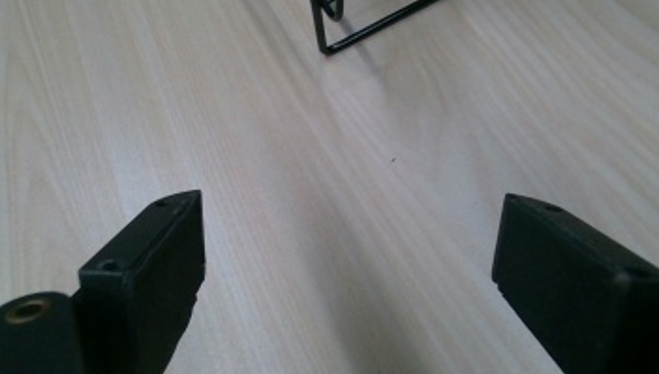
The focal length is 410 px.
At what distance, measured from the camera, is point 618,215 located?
0.527 ft

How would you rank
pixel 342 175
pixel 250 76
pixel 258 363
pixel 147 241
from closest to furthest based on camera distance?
pixel 147 241
pixel 258 363
pixel 342 175
pixel 250 76

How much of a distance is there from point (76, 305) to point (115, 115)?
0.16m

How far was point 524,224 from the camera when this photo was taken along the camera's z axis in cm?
8.9

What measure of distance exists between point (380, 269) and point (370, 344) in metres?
0.03

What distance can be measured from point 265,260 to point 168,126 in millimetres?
83

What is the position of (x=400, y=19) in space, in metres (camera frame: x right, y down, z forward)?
(0.035, -0.083, 0.203)

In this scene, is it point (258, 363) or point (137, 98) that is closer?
point (258, 363)

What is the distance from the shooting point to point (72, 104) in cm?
20.4

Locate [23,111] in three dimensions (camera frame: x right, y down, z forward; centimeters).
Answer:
(-16.1, -4.0, 20.5)

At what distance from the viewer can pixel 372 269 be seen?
0.530ft

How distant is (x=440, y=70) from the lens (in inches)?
7.52

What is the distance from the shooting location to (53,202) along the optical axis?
0.607ft

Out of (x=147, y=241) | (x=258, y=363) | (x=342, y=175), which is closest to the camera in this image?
(x=147, y=241)

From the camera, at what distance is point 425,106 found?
0.18 meters

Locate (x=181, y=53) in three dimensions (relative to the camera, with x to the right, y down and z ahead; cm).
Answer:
(-7.8, -7.0, 20.9)

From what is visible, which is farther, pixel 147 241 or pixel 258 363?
pixel 258 363

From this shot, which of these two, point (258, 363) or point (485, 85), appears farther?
point (485, 85)

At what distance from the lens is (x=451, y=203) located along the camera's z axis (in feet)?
0.55

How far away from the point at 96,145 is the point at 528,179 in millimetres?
197

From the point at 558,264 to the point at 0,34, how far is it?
11.67 inches

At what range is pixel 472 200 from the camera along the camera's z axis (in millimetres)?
168

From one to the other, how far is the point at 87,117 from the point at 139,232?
158 millimetres
